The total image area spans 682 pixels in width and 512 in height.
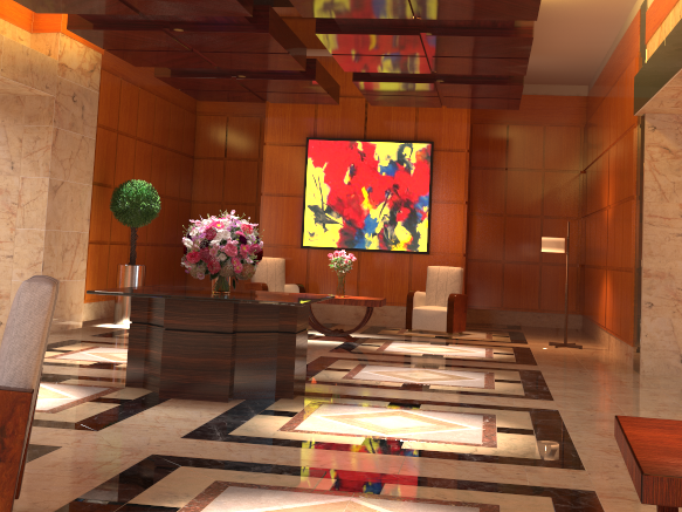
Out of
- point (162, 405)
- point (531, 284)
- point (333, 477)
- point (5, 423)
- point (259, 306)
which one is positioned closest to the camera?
point (5, 423)

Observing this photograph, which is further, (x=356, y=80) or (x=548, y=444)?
(x=356, y=80)

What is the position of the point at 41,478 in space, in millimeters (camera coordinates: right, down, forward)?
(-1399, 1030, 4963)

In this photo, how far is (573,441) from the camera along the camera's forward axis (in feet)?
22.1

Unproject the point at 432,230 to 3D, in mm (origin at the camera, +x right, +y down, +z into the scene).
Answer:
(1401, -402, 15981)

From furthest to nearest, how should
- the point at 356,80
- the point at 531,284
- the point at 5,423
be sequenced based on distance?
1. the point at 531,284
2. the point at 356,80
3. the point at 5,423

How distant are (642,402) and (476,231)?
30.9 ft

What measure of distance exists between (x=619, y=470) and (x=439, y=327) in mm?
9071

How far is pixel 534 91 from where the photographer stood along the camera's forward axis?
1796 cm

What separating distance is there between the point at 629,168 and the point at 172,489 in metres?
8.24

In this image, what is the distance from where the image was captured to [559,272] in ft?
58.6

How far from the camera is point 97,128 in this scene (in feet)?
46.3

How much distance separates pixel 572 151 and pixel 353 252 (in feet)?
14.8

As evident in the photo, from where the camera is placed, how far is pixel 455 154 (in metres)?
15.9

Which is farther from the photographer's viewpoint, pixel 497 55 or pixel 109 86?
pixel 109 86

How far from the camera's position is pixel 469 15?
9.17m

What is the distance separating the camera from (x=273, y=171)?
16.3m

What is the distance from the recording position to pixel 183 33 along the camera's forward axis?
34.6 ft

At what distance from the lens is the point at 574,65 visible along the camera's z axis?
52.5 ft

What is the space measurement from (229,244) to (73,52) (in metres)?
5.44

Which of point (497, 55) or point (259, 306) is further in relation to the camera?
point (497, 55)

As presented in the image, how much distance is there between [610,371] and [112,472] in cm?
712

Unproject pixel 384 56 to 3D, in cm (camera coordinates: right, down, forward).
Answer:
(48, -220, 1133)
